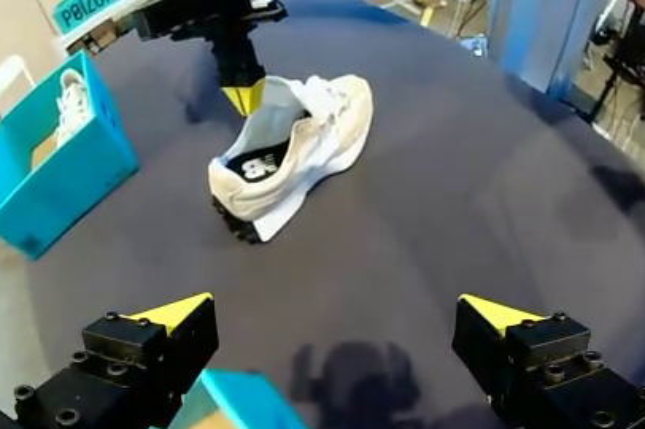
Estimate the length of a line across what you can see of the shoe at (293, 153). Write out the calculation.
Physical size ~ 12.7 cm
Endpoints: (246, 121), (326, 175)
Apparent size = sqrt((326 - 246)**2 + (175 - 121)**2) = 97 px
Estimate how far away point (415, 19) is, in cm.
211.0
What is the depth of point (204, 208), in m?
0.46
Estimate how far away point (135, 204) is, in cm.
48.2
